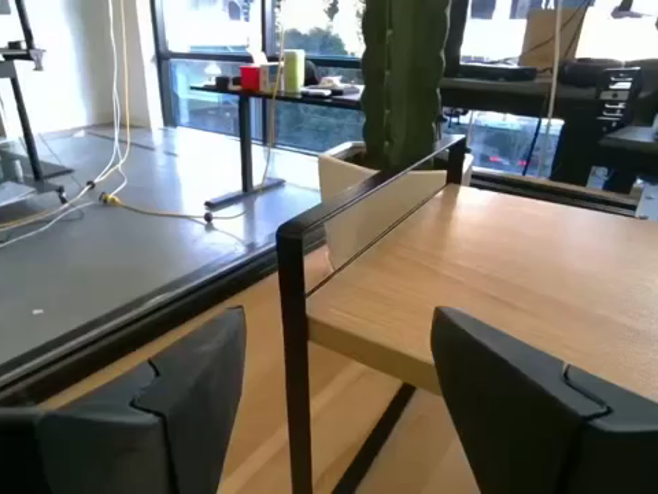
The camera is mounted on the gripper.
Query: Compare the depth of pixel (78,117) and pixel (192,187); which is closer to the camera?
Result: Pixel (192,187)
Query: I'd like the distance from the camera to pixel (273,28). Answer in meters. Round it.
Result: ~3.7 meters
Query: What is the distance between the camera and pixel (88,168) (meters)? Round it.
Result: ~3.4 meters
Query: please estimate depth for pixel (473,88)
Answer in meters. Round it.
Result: ~1.2 meters
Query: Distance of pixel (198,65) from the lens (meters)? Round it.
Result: ~4.1 meters
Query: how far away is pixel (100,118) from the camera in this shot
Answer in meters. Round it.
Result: ~4.3 meters
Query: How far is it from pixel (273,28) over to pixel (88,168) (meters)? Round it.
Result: ~1.9 meters
